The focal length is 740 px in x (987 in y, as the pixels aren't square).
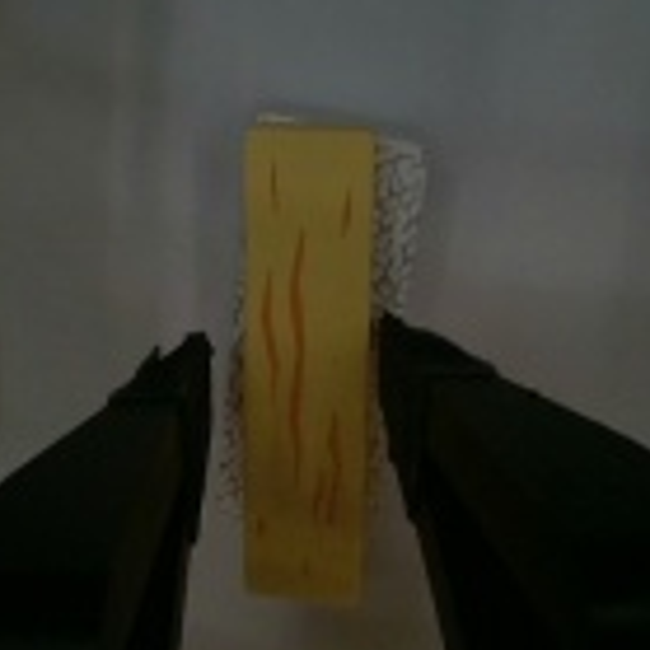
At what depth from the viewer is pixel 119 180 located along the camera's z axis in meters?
0.17

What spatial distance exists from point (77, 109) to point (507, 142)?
0.10 metres

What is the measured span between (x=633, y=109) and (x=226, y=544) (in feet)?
0.40

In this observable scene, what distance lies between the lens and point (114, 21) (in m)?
0.17

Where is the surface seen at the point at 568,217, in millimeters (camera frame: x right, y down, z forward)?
(53, -18, 166)

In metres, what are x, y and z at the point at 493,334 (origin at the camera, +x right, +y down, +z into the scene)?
(0.038, 0.001, 0.172)

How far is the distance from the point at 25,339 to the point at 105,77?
0.06 meters

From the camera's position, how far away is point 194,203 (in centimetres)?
17.2

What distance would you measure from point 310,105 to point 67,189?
0.201 feet

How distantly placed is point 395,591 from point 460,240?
0.221 feet

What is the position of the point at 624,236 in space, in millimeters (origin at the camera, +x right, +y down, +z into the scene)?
(65, -15, 165)

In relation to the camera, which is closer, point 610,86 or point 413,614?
point 610,86

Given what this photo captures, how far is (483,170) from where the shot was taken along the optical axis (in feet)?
0.54

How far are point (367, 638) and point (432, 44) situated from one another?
0.11 m

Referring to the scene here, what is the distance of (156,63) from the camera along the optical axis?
16.6cm

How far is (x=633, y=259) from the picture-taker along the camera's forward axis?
0.17 meters

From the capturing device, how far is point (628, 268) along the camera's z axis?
166 millimetres

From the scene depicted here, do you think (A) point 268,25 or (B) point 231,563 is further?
(B) point 231,563

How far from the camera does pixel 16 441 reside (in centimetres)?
18.8

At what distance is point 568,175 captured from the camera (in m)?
0.16
